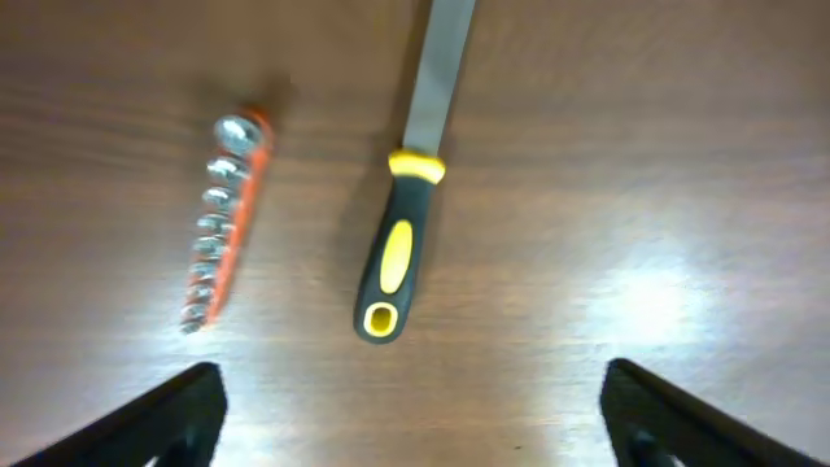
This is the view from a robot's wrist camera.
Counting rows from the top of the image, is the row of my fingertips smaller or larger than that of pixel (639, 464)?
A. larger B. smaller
B
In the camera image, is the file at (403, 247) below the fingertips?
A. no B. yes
A
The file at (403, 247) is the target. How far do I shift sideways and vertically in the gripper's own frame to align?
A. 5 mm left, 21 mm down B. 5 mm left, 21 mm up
A
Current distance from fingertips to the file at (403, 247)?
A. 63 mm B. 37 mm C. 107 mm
C
